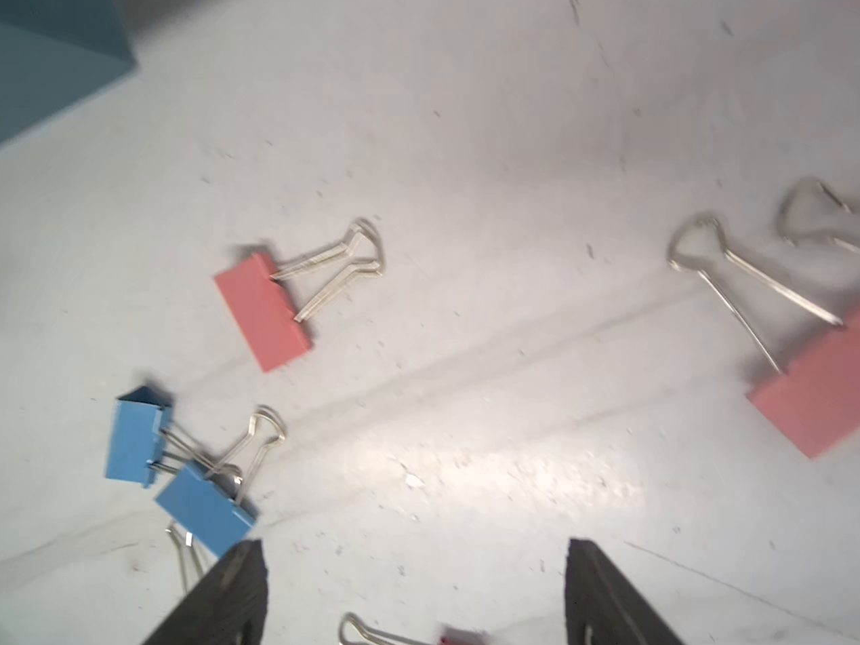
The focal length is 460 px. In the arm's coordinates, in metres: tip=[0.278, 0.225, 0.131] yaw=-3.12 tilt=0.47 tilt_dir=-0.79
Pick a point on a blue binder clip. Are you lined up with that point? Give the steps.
Blue binder clip: at (211, 513)
Where the gripper would land: (502, 399)
Offset right in the picture ≈ -0.155 m
Offset up in the picture ≈ -0.076 m
Picture right, in the arm's axes = (cos(yaw), sin(yaw)) = (cos(-3.12), sin(-3.12)) = (-1.000, -0.022)
Picture up, in the arm's axes = (-sin(yaw), cos(yaw)) = (0.022, -1.000)
Move = offset right × picture right + offset up × picture up = -0.155 × (-1.000, -0.022) + (-0.076) × (0.022, -1.000) = (0.153, 0.079) m
Target = tip + move = (0.278, 0.225) + (0.153, 0.079) = (0.431, 0.304) m
Length of the move = √(0.153² + 0.079²) = 0.172 m
Lined up (within 0.02 m)? 0.172 ≥ 0.02, so no
